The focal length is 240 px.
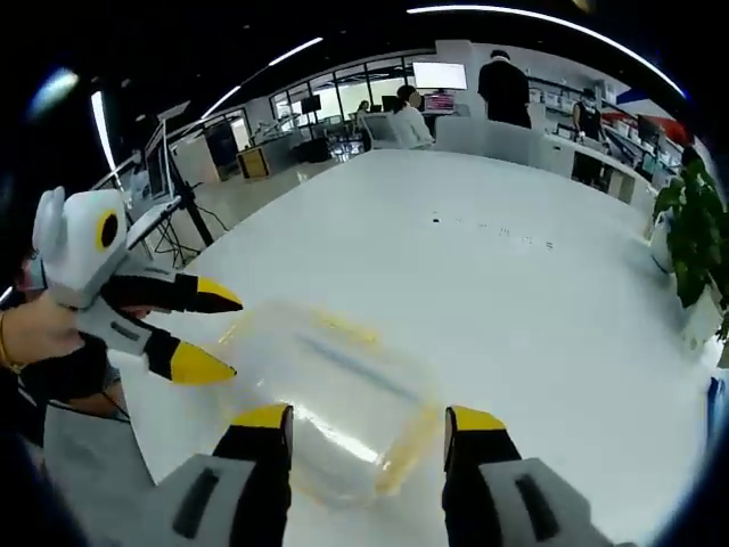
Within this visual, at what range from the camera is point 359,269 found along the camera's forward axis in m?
0.34

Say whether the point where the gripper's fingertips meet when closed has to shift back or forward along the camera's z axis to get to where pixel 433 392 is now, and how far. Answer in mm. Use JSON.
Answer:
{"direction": "forward", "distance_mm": 70}

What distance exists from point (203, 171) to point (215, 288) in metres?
6.13

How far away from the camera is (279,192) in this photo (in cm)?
290.8

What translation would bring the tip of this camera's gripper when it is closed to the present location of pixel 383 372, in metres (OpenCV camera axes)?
(0.005, 0.021, 0.095)

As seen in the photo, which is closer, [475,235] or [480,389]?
[480,389]

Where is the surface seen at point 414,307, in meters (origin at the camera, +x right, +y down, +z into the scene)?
(0.056, 0.017, 0.274)

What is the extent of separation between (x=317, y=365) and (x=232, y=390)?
10.7 cm

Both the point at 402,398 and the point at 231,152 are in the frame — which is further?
the point at 231,152

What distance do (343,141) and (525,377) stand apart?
16.227ft

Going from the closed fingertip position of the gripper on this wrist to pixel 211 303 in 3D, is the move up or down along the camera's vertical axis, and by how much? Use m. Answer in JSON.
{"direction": "up", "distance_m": 0.045}

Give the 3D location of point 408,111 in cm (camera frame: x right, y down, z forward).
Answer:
(34.3, -146.8, 151.7)

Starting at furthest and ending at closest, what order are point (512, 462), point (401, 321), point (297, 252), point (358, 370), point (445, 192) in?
1. point (445, 192)
2. point (297, 252)
3. point (401, 321)
4. point (358, 370)
5. point (512, 462)

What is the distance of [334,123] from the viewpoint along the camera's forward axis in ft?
13.17

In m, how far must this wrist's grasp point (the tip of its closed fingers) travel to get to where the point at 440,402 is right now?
0.09

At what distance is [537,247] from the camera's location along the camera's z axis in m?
0.31

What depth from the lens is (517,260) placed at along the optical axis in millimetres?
299

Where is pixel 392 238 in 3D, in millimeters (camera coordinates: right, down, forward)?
(43, -87, 382)

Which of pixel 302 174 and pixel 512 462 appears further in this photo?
pixel 302 174

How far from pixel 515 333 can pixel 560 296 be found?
0.336ft

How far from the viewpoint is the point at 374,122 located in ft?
5.42

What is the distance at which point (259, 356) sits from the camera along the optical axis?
258 mm

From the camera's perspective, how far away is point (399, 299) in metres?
0.29

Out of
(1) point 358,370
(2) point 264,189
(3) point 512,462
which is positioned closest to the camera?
(3) point 512,462

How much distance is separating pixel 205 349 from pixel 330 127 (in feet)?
16.45

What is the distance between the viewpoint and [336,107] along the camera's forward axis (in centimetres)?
404.4

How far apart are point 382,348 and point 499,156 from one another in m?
0.87
